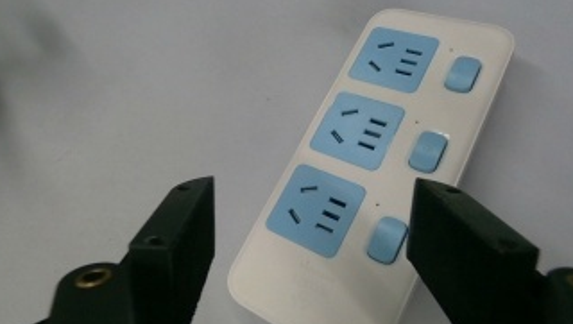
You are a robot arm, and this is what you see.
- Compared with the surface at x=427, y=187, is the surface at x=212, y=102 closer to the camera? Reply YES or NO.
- NO
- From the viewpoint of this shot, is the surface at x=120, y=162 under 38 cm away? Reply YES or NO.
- YES
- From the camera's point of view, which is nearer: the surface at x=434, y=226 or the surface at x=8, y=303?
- The surface at x=434, y=226
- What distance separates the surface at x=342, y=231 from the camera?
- 16.0 cm
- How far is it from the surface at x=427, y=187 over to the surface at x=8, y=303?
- 25.1 cm
